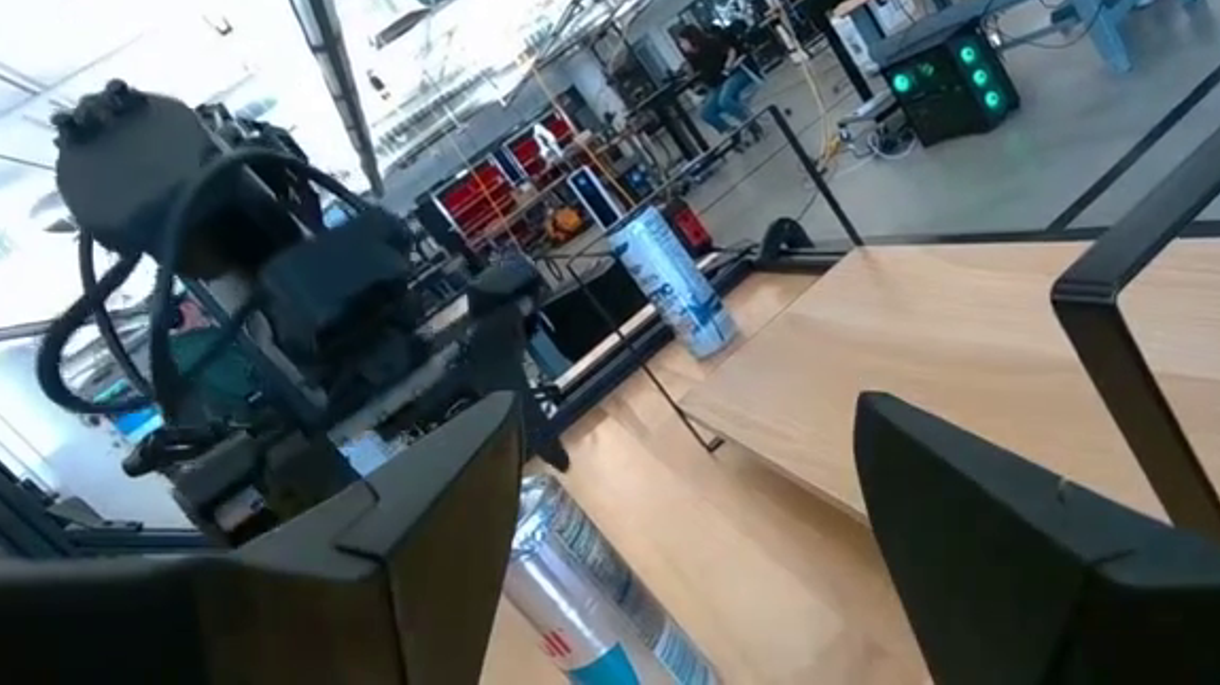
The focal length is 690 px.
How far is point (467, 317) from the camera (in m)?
0.324
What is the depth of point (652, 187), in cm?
418.0
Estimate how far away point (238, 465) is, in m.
0.261
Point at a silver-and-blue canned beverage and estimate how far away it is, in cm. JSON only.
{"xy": [616, 641], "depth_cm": 30.2}
